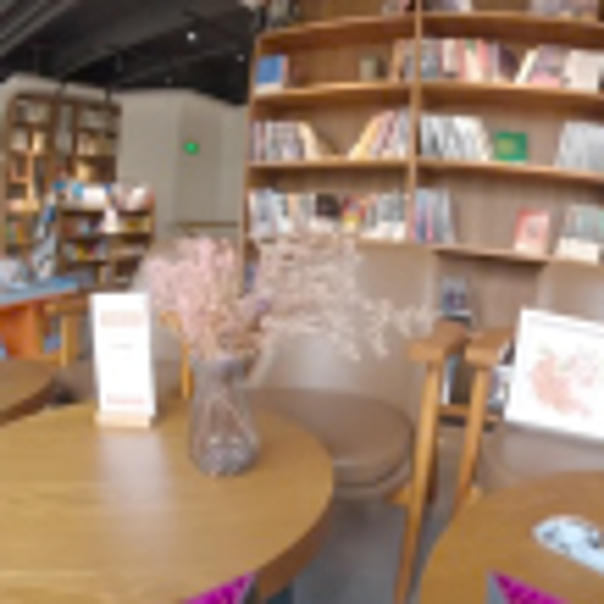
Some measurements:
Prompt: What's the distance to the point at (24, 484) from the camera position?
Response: Around 52.8 cm

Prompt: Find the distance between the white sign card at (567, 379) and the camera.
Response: Around 101.5 cm

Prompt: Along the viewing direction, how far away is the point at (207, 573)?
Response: Around 38.5 cm

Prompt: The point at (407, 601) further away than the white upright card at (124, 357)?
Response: Yes

